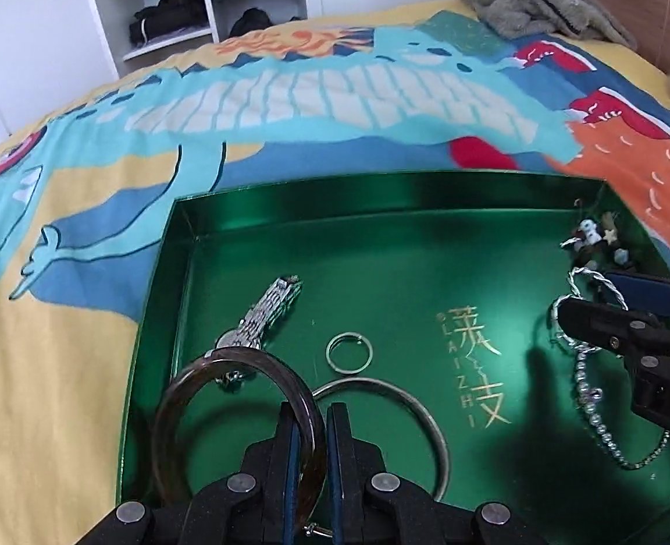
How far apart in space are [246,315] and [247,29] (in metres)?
1.413

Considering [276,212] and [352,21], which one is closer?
[276,212]

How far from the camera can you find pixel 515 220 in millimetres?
215

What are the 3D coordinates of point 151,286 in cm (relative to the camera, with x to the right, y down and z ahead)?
(-8.3, 0.4, 14.9)

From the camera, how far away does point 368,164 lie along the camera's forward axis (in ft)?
0.813

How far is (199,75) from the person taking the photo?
45.5 centimetres

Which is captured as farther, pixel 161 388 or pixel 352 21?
pixel 352 21

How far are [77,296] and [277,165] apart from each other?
6.54 inches

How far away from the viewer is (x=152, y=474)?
10.6cm

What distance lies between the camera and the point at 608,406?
0.430 ft

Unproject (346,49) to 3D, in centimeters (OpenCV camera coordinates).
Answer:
(2.3, -35.0, 48.3)

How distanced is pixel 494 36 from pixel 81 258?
0.664 m

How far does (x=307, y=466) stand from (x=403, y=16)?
93.8 centimetres

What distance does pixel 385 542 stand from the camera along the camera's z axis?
2.28 inches

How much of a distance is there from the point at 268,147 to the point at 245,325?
0.168 metres

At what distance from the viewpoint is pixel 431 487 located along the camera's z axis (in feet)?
0.385

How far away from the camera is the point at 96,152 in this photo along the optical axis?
32.6 cm

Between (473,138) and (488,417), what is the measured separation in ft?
0.689

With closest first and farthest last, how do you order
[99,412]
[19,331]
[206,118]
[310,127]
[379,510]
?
[379,510]
[99,412]
[19,331]
[310,127]
[206,118]

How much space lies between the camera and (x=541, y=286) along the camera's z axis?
181 millimetres

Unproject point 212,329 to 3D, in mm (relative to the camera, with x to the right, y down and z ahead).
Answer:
(-61, 28, 169)

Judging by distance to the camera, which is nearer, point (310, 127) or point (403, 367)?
point (403, 367)

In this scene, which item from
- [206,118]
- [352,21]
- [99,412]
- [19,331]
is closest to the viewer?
[99,412]
